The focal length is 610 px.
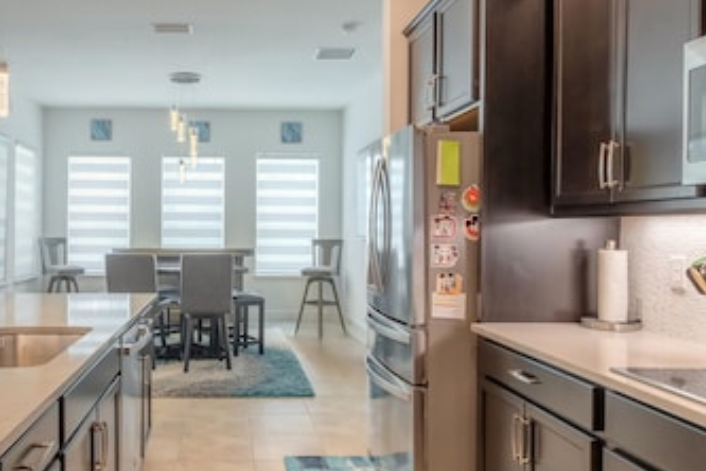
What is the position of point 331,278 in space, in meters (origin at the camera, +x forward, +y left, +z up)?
(7.19, 0.30, -0.50)

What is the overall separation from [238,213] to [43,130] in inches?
107

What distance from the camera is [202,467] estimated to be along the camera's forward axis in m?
3.09

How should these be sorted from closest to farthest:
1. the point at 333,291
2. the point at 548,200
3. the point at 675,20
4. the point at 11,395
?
1. the point at 11,395
2. the point at 675,20
3. the point at 548,200
4. the point at 333,291

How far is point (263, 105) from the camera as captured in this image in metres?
7.43

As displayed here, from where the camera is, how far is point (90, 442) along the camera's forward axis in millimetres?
1738

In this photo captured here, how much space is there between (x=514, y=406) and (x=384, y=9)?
2.17 metres

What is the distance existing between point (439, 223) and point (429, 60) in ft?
2.93

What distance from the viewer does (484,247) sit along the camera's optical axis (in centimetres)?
255

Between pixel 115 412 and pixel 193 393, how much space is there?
236 cm

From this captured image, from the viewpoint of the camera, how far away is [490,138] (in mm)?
2540

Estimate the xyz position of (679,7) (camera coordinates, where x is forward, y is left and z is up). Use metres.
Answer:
(1.96, -0.92, 0.67)

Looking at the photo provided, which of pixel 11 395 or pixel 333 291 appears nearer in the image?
pixel 11 395

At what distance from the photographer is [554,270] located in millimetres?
2630

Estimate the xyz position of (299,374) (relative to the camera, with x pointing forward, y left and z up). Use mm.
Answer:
(5137, 476, -1162)

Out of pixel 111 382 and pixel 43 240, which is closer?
pixel 111 382

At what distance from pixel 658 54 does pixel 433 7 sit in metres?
1.16

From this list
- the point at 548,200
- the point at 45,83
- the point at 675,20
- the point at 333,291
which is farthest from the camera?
the point at 333,291

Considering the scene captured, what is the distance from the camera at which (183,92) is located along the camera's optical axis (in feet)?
21.7

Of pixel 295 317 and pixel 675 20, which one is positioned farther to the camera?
pixel 295 317

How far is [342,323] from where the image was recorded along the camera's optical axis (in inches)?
288

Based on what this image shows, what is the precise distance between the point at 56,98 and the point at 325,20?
405 centimetres

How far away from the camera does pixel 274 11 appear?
423 cm
